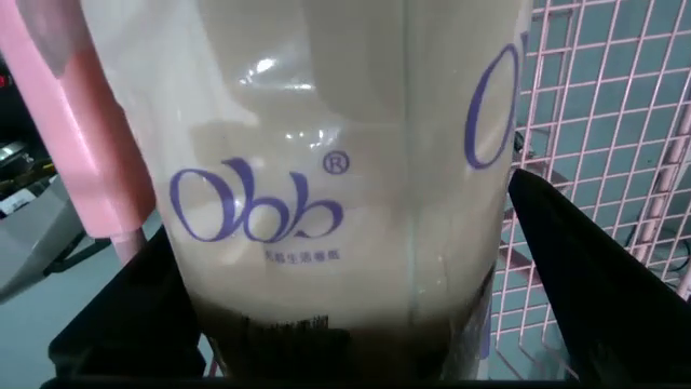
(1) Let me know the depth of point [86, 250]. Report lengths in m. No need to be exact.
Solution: About 0.69 metres.
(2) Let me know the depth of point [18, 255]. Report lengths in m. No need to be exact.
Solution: About 0.64 metres.
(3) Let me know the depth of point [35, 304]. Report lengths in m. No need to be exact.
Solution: About 0.70 metres.
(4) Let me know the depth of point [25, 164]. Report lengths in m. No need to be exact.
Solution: About 0.67 metres.
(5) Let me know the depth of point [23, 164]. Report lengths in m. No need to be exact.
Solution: About 0.67 metres.
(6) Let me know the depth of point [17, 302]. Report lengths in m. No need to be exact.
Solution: About 0.69 metres.
